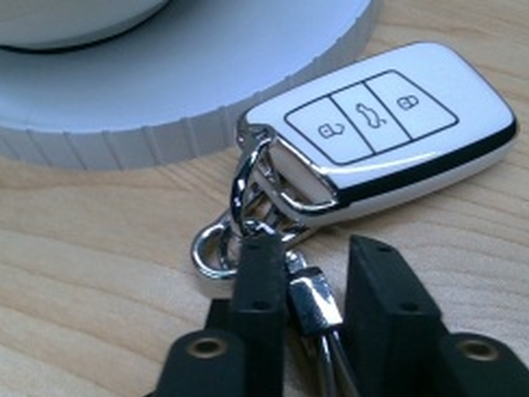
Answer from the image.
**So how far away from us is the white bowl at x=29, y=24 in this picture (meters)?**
0.103

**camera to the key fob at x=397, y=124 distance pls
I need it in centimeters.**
11.5

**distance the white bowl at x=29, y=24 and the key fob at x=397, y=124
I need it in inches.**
3.4

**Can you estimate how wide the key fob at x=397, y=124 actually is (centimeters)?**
3.8

